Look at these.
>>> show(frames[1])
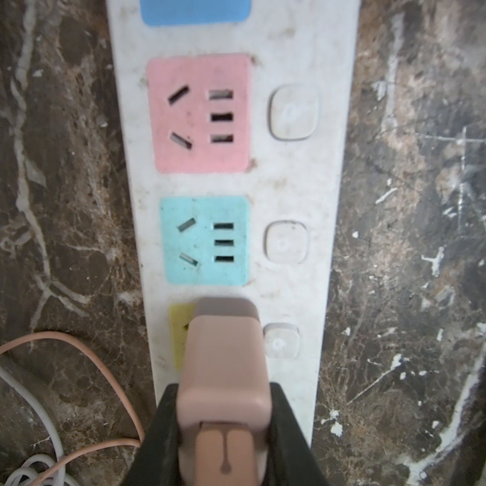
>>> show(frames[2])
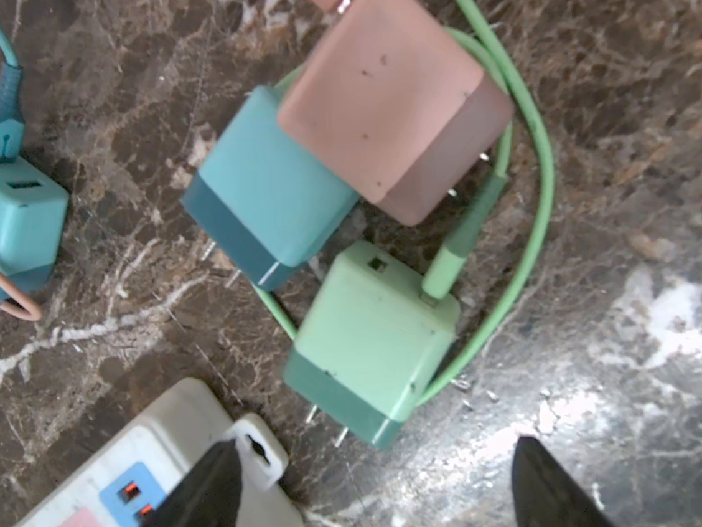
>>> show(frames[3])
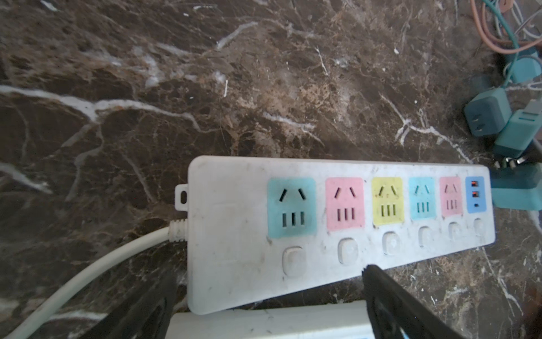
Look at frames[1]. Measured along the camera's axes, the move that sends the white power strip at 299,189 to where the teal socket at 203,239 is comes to 3.4 cm left, 1.7 cm down and 0.9 cm forward.
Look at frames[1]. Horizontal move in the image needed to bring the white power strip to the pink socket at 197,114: left.
